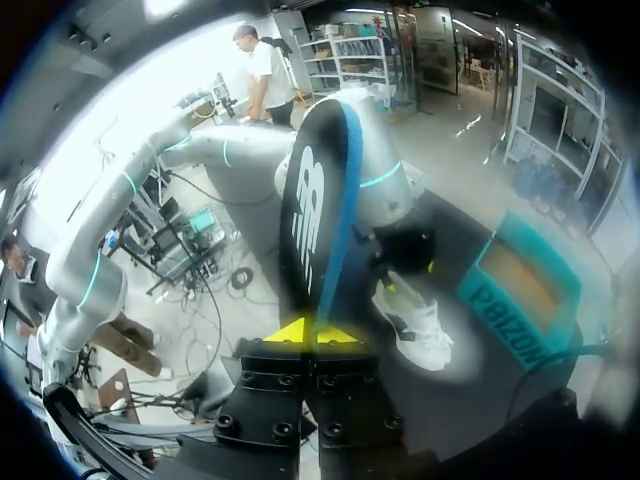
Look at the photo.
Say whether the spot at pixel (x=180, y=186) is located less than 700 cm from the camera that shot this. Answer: Yes
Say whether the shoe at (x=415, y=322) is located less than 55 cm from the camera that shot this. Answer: Yes
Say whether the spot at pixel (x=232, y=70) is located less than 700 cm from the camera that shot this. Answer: Yes
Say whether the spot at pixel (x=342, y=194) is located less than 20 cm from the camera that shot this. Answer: Yes
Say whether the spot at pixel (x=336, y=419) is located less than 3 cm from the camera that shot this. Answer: No
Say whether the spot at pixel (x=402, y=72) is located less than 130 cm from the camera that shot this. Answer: No
